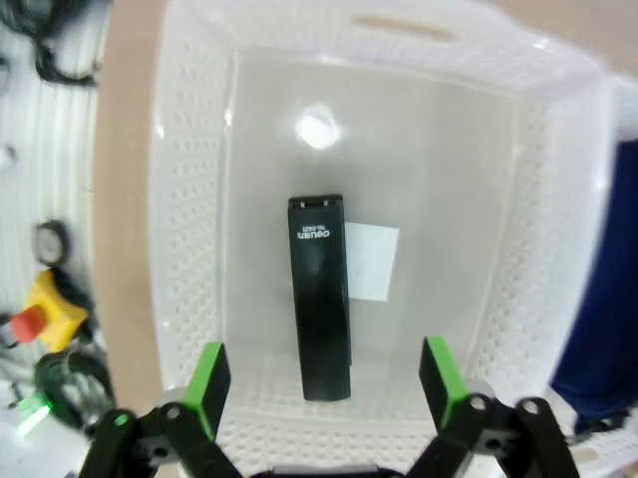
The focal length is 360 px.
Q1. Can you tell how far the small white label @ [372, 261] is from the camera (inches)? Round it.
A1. 9 inches.

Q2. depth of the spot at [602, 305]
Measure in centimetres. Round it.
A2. 20 centimetres.

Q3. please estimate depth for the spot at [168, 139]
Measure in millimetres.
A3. 147 millimetres.

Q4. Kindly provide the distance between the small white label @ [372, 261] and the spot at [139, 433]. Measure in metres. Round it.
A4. 0.17 metres.

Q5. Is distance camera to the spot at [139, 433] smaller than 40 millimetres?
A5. No.

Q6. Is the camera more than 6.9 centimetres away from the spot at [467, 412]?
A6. Yes.

